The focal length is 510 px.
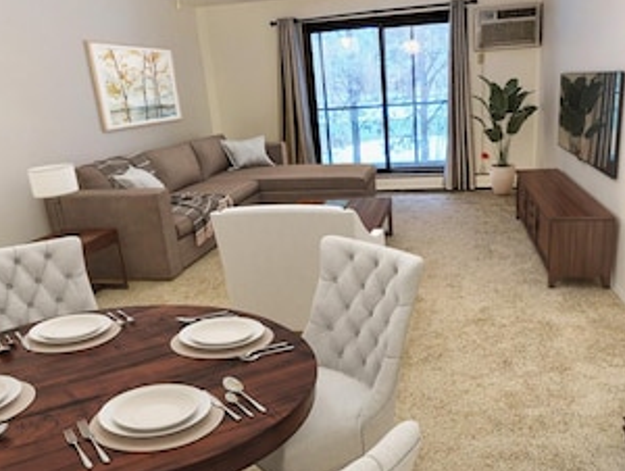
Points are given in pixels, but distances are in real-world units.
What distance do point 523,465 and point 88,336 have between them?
1.62m

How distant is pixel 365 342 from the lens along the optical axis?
1748mm

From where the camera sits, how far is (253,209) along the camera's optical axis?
8.82 feet

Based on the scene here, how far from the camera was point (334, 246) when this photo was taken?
185 centimetres

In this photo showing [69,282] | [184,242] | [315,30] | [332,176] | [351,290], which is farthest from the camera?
[315,30]

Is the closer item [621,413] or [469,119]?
[621,413]

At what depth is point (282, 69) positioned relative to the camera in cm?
653

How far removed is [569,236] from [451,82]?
3.30 meters

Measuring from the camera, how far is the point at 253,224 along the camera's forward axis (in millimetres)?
2708

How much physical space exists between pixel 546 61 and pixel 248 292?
4.47m

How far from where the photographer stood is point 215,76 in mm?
6955

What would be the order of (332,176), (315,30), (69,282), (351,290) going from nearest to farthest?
(351,290) → (69,282) → (332,176) → (315,30)

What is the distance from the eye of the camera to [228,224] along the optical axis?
8.97 feet

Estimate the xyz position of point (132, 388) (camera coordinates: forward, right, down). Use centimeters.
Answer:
(140, -45, 39)

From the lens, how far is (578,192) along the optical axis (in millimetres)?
3796

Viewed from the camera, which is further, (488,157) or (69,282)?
(488,157)

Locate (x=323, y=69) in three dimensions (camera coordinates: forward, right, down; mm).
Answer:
(6696, 204, -2215)

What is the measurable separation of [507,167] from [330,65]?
8.69 ft

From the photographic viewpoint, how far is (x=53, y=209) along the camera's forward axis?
4.17 meters

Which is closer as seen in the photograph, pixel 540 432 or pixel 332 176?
pixel 540 432

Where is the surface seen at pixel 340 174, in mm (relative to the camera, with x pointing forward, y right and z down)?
(5453, 345, -680)

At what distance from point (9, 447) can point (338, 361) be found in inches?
39.6

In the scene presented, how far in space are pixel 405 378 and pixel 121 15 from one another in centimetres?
453
